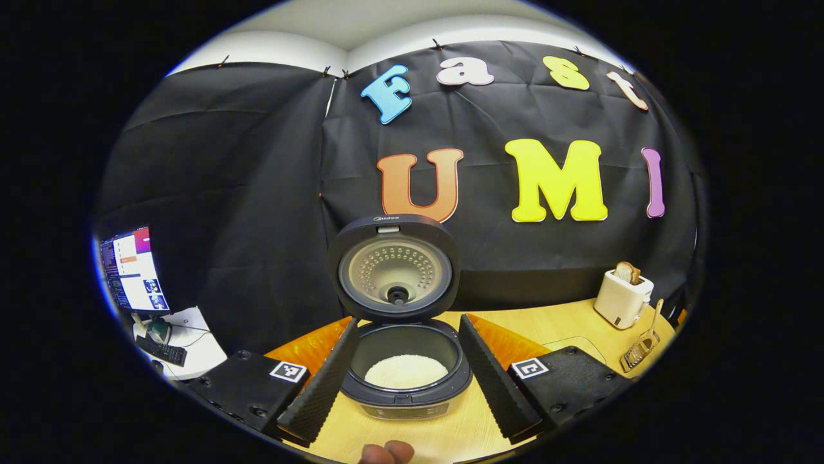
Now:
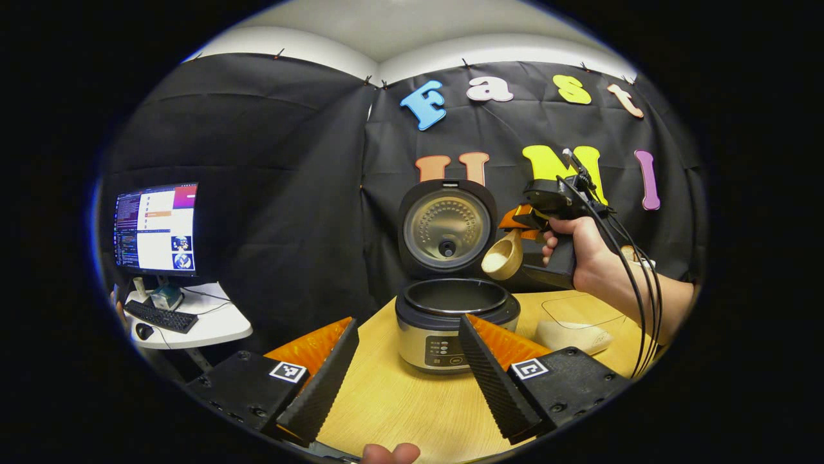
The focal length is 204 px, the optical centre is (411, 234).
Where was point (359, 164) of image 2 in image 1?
[317, 168]
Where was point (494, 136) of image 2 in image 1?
[469, 127]
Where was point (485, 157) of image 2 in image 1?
[459, 154]
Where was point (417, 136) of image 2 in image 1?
[379, 132]
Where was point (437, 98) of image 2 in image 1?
[402, 85]
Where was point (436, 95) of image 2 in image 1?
[400, 81]
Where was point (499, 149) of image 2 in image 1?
[476, 144]
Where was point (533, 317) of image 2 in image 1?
hidden
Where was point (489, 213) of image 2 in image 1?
[446, 253]
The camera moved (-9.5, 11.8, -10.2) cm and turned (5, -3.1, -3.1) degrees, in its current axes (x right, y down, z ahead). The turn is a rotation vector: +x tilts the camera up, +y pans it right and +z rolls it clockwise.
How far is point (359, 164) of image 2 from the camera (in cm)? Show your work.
Same point in image 1: (317, 168)
Lens distortion: too large to triangulate
Depth ~ 94.8 cm
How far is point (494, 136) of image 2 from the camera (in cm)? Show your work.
Same point in image 1: (469, 127)
Lens distortion: too large to triangulate
Depth ~ 70.7 cm
